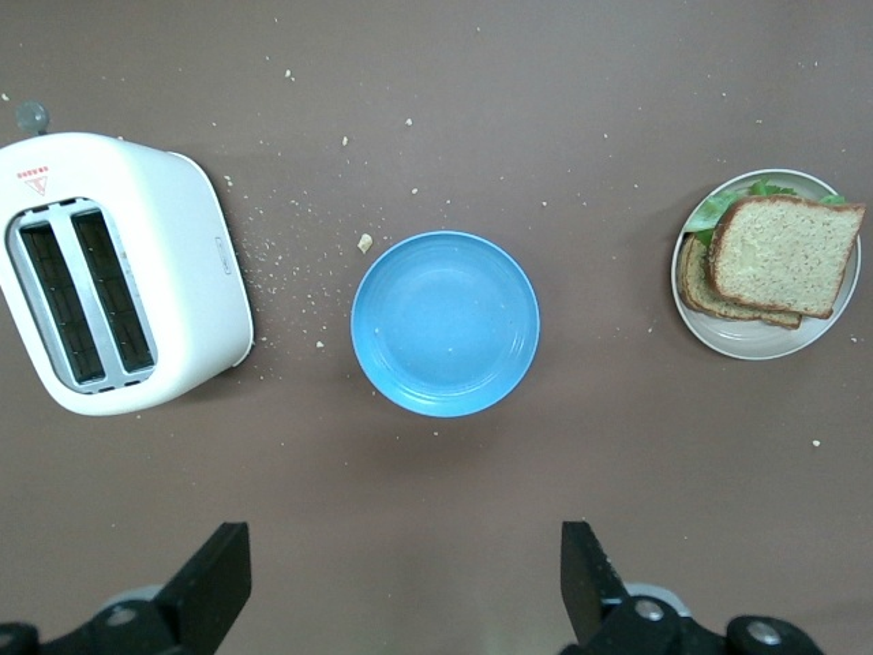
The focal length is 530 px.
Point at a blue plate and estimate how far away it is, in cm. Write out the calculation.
Location: (444, 310)
Edges: (379, 258), (510, 390)
Size in the image = √((510 - 379)² + (390 - 258)²) = 186 px
Physical size ≈ 19.6 cm
Distance = focal length · physical size / size in the image = 530 · 19.6 / 186 = 55.8 cm
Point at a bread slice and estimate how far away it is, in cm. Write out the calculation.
Location: (780, 249)
Edges: (773, 308), (792, 197)
Size in the image = √((792 - 773)² + (308 - 197)²) = 113 px
Physical size ≈ 10.7 cm
Distance = focal length · physical size / size in the image = 530 · 10.7 / 113 = 50.2 cm
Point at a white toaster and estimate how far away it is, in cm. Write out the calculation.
Location: (123, 280)
Edges: (75, 133), (159, 403)
Size in the image = √((159 - 75)² + (403 - 133)²) = 283 px
Physical size ≈ 21.3 cm
Distance = focal length · physical size / size in the image = 530 · 21.3 / 283 = 39.9 cm
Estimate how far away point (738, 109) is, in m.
0.539
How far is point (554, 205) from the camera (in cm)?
55.5
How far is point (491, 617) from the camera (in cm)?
64.2
